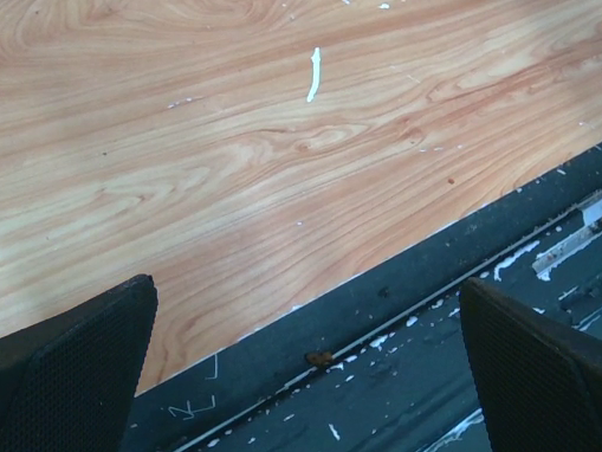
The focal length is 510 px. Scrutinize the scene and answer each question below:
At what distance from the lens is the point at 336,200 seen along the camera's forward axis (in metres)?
0.28

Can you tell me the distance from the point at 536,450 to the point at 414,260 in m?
0.19

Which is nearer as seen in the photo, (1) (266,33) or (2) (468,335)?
(2) (468,335)

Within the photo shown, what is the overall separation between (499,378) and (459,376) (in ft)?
0.57

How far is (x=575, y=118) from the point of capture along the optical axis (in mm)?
353

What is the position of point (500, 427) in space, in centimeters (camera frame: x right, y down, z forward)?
(4.6, 4.7, 11.7)

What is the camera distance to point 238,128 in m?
0.26

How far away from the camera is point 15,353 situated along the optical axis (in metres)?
0.09

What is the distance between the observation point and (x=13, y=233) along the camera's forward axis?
21.8 centimetres

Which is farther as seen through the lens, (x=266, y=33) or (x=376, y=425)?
(x=266, y=33)

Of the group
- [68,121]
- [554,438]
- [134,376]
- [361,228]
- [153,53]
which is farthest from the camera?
[361,228]

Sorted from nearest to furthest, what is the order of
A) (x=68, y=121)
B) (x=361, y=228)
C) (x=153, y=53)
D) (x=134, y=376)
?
(x=134, y=376) < (x=68, y=121) < (x=153, y=53) < (x=361, y=228)

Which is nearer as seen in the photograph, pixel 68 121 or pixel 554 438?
pixel 554 438

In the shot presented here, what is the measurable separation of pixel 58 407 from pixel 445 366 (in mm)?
227

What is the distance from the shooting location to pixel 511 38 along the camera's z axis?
345 mm

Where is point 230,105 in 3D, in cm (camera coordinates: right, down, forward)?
(-3.6, -6.2, 26.3)

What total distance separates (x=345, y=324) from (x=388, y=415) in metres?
0.05

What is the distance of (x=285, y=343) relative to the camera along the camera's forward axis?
9.96 inches

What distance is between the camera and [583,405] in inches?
3.23

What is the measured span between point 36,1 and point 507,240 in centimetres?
28.7

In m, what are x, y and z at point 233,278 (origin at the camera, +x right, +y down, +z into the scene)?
(-0.033, 0.025, 0.248)

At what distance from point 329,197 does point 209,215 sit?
6.5 centimetres

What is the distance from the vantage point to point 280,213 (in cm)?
26.2
